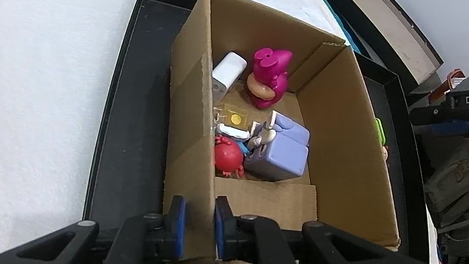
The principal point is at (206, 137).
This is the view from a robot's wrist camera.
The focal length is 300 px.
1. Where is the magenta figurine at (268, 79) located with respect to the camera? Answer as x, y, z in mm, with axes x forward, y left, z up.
(275, -63, 49)
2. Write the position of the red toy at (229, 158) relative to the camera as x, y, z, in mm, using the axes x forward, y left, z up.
(244, -24, -21)
